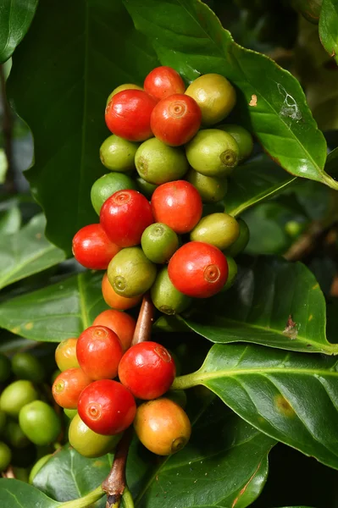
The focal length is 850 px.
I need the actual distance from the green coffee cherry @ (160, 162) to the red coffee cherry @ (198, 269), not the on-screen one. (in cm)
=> 3.1cm
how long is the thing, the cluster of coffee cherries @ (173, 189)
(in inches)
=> 2.3in
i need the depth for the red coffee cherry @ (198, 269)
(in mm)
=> 203mm
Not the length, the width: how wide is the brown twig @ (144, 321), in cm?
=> 0.4cm
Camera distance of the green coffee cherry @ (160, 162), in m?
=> 0.215m
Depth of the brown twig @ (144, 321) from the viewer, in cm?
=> 22.2cm
